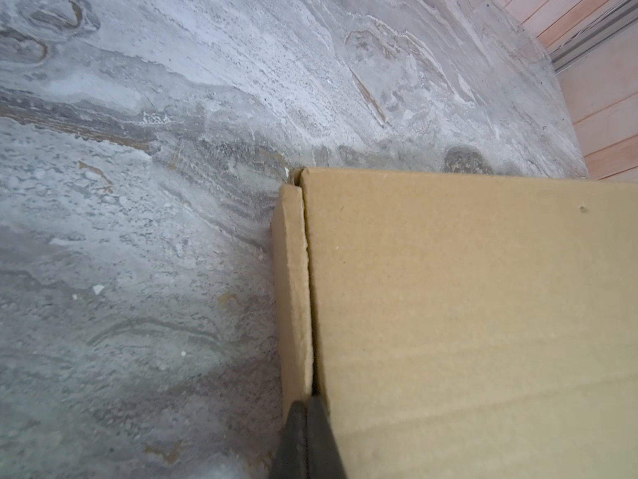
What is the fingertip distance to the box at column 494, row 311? 10 centimeters
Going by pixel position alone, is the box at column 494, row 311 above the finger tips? yes
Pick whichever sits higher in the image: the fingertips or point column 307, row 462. the fingertips
